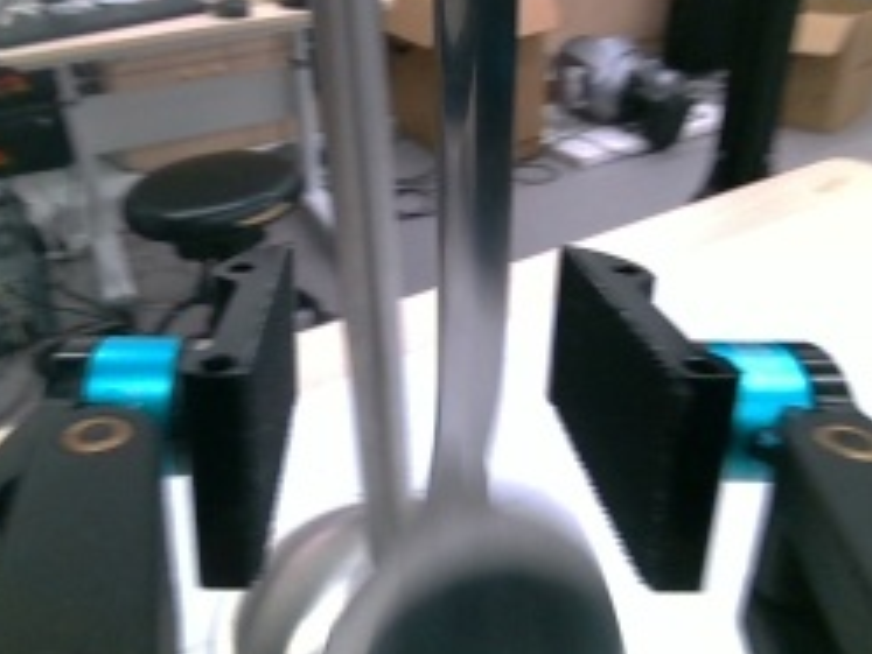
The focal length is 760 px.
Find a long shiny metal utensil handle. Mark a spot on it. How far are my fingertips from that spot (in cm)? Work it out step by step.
Where the fingertips would meet: pixel (423, 315), depth ≈ 11.2 cm
Long shiny metal utensil handle: pixel (355, 103), depth ≈ 20.0 cm
Forward = object depth - fingertip depth = 20.0 - 11.2 = 8.8 cm
Right of the fingertips ≈ -1.0 cm
Down from the fingertips ≈ -5.1 cm
Straight-line distance = sqrt(forward^2 + right^2 + down^2) = sqrt(8.8^2 + (-1.0)^2 + (-5.1)^2) = 10.2 cm
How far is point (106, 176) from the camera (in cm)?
200.7
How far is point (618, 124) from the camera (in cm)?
249.7
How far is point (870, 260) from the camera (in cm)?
54.1
